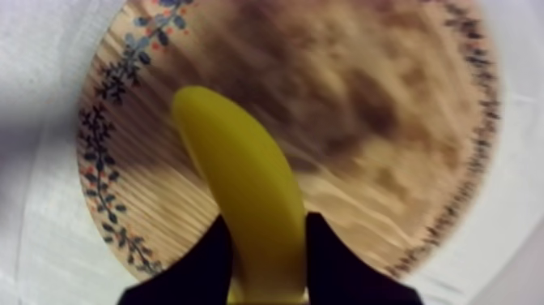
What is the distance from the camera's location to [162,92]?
151 mm

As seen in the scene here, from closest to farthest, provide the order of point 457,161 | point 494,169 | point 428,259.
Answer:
point 457,161
point 494,169
point 428,259

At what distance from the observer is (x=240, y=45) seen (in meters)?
0.15

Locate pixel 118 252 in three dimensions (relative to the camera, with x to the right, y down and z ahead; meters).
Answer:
(-0.108, 0.066, 0.182)

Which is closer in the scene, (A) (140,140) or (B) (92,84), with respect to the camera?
(B) (92,84)

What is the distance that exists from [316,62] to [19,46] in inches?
6.69

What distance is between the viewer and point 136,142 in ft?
0.52

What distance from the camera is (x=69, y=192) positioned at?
0.17m

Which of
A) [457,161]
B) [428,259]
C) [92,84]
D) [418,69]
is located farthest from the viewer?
[428,259]

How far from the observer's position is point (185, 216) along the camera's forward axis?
18.9cm

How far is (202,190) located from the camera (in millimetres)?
186

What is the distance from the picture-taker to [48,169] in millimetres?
158

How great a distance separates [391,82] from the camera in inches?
7.13

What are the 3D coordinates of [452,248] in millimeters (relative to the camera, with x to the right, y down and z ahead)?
(180, 99, 282)

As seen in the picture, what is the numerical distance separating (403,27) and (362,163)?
0.09 metres

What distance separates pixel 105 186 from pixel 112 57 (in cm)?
7.5

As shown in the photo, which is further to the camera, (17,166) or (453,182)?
(453,182)

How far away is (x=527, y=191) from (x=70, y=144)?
431 millimetres

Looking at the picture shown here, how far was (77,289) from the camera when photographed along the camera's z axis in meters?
0.20

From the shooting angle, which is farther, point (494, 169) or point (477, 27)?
point (494, 169)

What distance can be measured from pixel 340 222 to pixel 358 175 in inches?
1.54

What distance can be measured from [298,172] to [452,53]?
5.11 inches

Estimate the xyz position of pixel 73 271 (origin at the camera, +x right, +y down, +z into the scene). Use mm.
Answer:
(-163, 92, 196)
